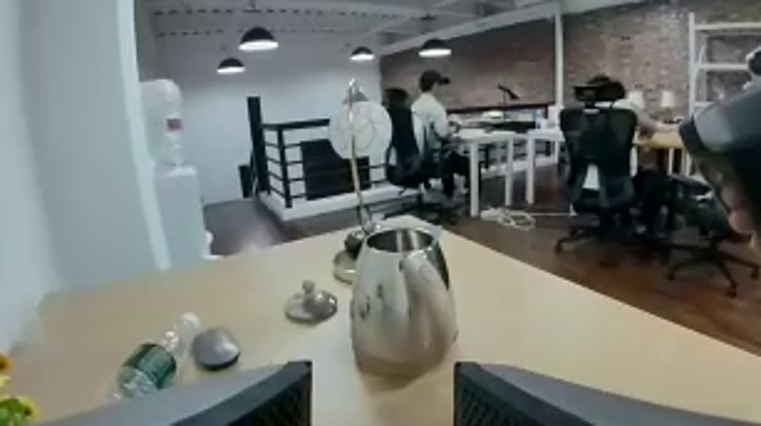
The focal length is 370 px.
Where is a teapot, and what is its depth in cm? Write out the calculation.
Location: (397, 305)
Endpoints: (350, 299), (454, 299)
Span in pixels = 454 - 350 = 104 px
Physical span: about 13.7 cm
Distance = focal length * physical span / span in pixels = 370 * 13.7 / 104 = 48.7 cm
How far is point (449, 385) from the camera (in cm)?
44.6
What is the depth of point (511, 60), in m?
5.344
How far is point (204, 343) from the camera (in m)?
0.517
